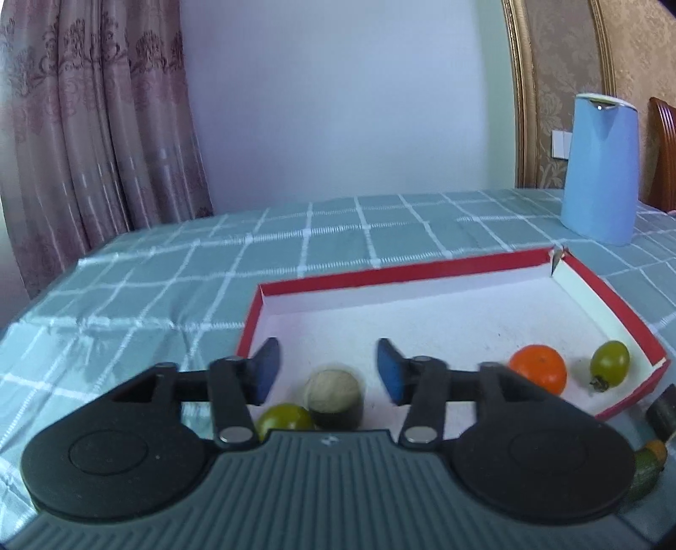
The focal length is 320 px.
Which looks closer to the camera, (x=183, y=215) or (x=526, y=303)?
(x=526, y=303)

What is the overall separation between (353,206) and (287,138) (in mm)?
664

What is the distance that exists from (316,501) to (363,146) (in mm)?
1108

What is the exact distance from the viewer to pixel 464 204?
0.536 meters

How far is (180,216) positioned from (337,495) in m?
1.305

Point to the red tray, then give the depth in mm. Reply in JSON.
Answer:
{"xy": [460, 262], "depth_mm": 286}

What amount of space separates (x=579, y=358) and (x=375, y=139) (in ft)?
3.223

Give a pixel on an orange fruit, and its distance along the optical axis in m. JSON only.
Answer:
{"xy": [538, 368], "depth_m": 0.157}

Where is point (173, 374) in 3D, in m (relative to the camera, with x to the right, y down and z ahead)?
(-0.049, 0.033, 0.085)

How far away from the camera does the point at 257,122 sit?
1086 mm

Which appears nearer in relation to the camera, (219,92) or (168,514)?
(168,514)

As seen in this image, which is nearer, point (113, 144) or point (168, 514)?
point (168, 514)

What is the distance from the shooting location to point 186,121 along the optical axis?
1110mm

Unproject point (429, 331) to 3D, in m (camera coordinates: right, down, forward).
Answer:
(0.081, 0.052, 0.246)

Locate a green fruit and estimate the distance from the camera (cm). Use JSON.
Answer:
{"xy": [284, 416], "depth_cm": 15.3}

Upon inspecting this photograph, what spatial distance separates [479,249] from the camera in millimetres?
373

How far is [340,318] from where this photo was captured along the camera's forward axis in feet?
0.902

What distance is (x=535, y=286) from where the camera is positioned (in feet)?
0.908

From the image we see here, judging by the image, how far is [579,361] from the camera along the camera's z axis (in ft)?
0.602

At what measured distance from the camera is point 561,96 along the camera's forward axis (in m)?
0.680
